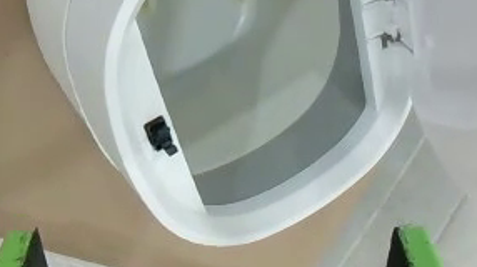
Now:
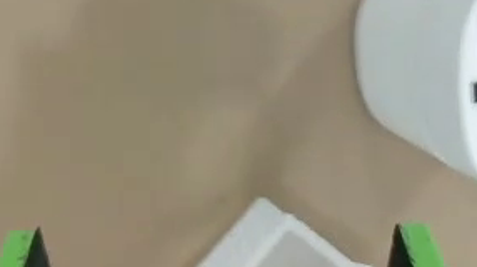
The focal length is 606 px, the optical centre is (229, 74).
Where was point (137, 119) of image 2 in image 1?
out of view
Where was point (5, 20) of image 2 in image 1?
out of view
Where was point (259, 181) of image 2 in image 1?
out of view
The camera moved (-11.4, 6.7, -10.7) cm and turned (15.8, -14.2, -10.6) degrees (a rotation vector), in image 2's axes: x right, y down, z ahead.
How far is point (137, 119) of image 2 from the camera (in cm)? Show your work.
In image 1: out of view, so can't triangulate
Depth ~ 39.4 cm
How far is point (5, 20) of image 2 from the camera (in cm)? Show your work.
In image 1: out of view, so can't triangulate
Depth ~ 36.5 cm
